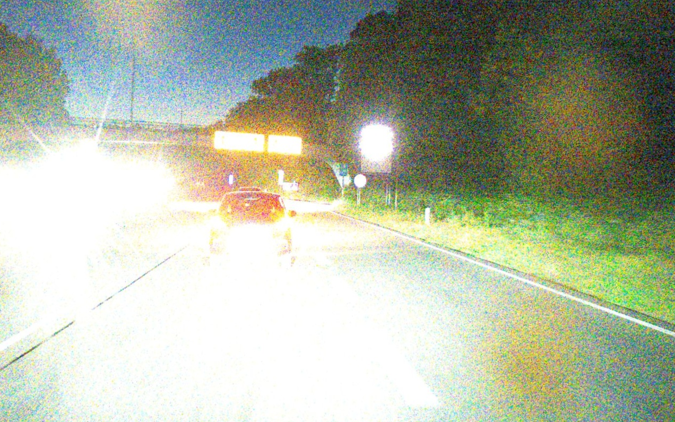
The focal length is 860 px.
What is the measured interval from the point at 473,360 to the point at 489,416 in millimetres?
2123

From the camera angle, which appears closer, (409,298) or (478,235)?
(409,298)

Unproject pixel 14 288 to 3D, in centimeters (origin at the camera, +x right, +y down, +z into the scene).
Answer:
(-511, 116, 1341)

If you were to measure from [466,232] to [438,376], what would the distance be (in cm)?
1737

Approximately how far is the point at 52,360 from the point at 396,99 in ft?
107

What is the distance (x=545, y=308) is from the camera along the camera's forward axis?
11866mm

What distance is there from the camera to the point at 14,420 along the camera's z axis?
578 cm

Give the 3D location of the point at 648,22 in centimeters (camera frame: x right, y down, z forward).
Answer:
(663, -385, 1845)

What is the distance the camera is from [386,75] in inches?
1838

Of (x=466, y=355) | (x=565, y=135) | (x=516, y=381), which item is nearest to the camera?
(x=516, y=381)

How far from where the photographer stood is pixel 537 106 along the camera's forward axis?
87.7 ft

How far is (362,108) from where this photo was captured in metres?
60.0

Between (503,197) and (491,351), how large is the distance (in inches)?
883

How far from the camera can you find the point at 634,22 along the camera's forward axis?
1864 centimetres

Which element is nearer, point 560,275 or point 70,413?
point 70,413

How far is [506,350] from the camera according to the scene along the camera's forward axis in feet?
28.7

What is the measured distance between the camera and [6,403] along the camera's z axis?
622cm

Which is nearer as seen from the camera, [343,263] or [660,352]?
[660,352]

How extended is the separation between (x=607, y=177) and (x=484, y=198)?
11.6 meters

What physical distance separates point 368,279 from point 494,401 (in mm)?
9060

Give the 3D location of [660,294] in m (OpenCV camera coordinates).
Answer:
(4.48, 1.10, 12.10)

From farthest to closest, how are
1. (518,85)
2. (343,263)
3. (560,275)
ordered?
(518,85)
(343,263)
(560,275)

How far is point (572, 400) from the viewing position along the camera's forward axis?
6683 mm
